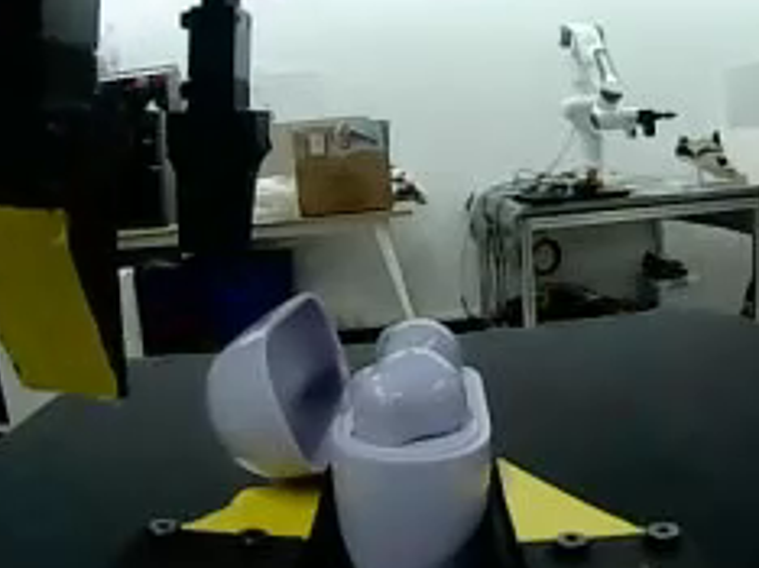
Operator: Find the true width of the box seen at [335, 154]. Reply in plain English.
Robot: Around 0.33 m, I'd say.
